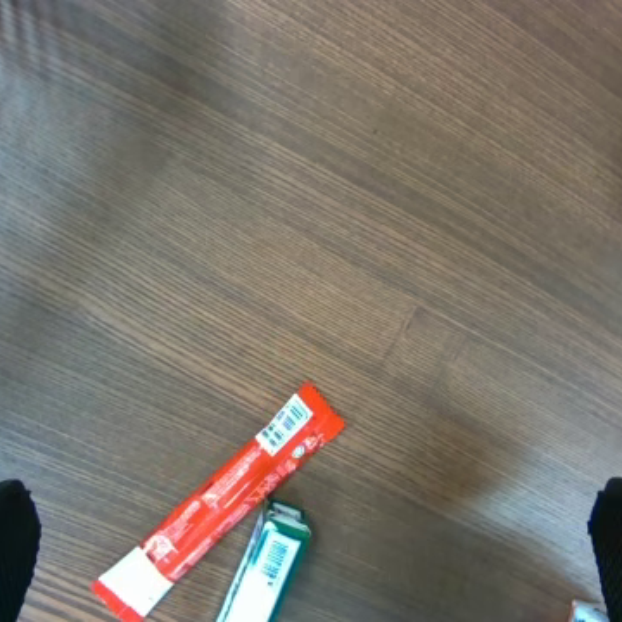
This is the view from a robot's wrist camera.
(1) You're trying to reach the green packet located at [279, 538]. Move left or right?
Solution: left
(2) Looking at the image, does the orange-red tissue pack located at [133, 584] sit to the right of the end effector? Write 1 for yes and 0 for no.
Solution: 0
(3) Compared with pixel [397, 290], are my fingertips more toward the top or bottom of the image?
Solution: bottom
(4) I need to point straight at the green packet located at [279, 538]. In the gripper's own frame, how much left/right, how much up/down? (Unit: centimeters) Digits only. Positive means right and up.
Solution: (-1.9, -15.4)
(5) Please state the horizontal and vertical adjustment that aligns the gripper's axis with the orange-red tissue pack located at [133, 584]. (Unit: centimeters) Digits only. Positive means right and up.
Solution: (-9.7, -18.9)
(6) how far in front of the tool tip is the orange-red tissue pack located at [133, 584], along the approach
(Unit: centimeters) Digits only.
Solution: 13.2
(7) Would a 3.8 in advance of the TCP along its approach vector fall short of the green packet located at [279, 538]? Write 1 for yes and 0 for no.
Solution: 1
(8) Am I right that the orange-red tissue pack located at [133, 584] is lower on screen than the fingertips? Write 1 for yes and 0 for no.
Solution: 1
